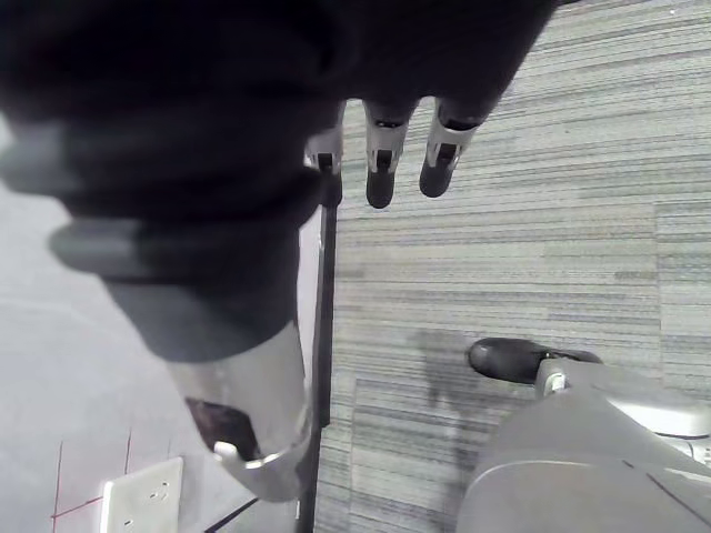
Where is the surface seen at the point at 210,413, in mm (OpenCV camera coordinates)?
(-27, 28, 68)

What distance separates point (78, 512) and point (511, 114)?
78.4cm

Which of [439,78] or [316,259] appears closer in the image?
[439,78]

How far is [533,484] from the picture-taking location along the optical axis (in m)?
0.137

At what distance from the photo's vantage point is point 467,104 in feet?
0.287

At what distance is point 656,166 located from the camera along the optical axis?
509mm

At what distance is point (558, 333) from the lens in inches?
20.54

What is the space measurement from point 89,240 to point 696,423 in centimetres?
39.9

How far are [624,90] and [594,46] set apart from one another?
10.0cm

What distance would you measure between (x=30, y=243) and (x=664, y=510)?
39.3 cm

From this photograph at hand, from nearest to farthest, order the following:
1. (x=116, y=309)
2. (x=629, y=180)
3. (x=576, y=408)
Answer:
(x=576, y=408) → (x=116, y=309) → (x=629, y=180)

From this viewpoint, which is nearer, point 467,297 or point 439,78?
point 439,78

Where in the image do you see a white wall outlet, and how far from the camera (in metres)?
(138, 493), 0.317 metres

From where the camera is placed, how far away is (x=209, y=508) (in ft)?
1.280

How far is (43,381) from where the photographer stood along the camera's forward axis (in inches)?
10.08

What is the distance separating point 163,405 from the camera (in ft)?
1.136

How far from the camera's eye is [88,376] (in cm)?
28.5

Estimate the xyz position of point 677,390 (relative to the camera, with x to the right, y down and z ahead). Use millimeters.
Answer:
(465, 160, 458)
